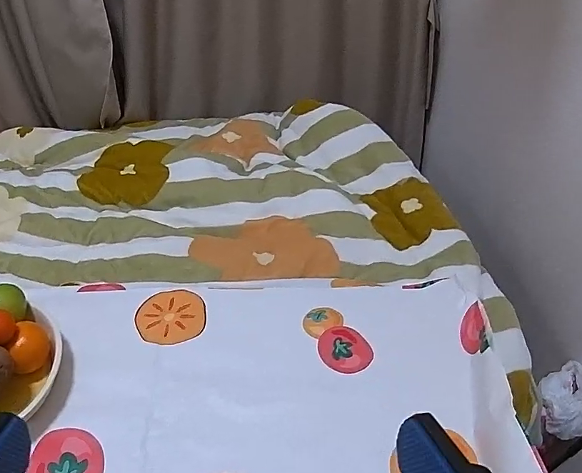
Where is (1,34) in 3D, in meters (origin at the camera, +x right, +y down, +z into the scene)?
(-0.880, -0.697, 1.079)

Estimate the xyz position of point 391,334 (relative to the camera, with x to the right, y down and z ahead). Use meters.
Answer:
(0.115, 0.105, 0.474)

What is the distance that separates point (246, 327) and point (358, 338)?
12.4cm

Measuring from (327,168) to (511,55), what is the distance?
0.59 m

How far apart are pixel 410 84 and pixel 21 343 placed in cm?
140.1

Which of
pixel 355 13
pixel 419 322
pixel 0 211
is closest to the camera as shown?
pixel 419 322

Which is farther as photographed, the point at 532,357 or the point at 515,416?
the point at 532,357

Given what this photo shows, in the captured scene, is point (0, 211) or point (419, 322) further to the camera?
point (0, 211)

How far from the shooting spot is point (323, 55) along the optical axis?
4.504ft

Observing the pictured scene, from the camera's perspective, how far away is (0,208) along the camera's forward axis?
3.036 feet

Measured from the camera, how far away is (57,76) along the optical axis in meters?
1.17

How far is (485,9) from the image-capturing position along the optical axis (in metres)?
1.01

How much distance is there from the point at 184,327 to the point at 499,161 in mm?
971

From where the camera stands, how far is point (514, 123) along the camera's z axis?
0.99 meters

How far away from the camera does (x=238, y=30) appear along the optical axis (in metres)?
1.29

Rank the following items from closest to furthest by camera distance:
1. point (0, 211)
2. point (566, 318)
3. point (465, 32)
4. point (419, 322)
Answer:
point (419, 322), point (566, 318), point (0, 211), point (465, 32)

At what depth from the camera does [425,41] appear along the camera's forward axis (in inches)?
51.36

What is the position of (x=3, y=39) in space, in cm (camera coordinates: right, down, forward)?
(-87.8, -68.2, 109.2)

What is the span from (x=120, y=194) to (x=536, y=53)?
1058 mm

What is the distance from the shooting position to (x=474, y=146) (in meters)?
1.20

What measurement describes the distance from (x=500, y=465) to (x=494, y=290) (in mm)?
496

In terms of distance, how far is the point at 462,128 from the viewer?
1.25m
